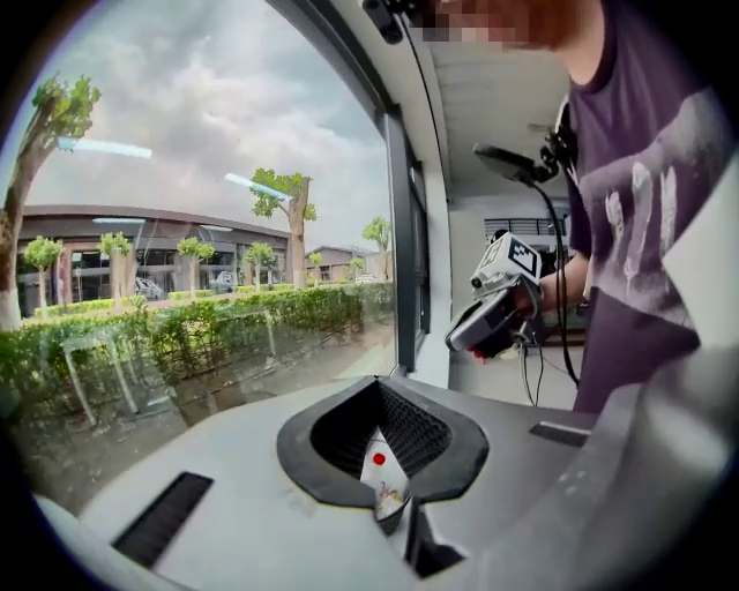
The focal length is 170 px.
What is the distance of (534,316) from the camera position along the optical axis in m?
0.196

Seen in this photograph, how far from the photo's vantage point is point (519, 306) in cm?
20.1

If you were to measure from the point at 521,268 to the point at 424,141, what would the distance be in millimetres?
2143

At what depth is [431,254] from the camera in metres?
1.977

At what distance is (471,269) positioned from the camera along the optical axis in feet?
6.185

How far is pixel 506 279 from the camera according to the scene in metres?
0.202

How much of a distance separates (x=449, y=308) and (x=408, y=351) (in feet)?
3.388

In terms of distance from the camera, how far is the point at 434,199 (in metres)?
1.915

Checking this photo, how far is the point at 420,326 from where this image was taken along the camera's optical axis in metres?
2.021

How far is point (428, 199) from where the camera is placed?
193.0cm

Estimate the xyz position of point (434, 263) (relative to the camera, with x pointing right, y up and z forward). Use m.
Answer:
(0.735, 0.365, 1.973)

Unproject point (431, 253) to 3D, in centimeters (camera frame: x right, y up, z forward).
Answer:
(69.7, 49.0, 197.6)

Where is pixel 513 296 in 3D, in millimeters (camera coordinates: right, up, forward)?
(190, -2, 198)

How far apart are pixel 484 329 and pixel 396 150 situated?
4.531 feet

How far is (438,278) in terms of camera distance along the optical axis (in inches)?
77.61
